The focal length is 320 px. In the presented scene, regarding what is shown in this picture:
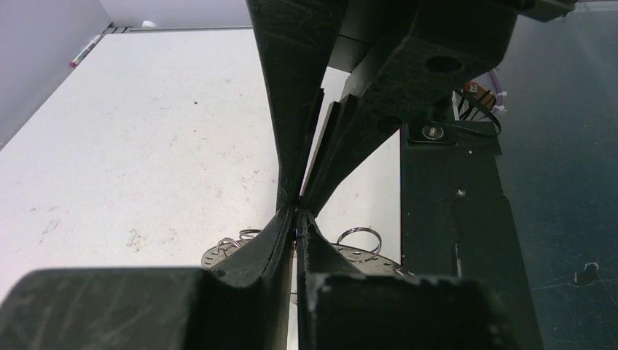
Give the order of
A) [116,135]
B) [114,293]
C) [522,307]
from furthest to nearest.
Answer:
[116,135], [522,307], [114,293]

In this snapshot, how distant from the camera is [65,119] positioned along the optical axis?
0.601 meters

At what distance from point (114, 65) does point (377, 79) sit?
2.571 feet

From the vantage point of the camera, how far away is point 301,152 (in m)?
0.123

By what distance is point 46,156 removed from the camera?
547 mm

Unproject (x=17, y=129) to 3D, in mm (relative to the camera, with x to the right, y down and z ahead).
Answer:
(-565, -97, 609)

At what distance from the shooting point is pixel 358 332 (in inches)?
1.17

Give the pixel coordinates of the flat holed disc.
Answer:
[218,255]

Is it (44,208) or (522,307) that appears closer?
(522,307)

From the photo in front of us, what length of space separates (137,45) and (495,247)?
2.673 ft

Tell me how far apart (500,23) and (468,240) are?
1.167 feet

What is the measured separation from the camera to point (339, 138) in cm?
11.6

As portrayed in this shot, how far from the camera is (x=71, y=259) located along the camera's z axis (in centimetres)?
42.2

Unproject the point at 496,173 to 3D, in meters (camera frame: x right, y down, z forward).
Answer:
(0.255, -0.007, 0.421)

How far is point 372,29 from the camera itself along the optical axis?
0.306 feet

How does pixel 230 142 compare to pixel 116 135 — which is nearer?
pixel 230 142

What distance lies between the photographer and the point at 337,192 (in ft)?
1.427

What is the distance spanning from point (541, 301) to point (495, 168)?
0.573ft
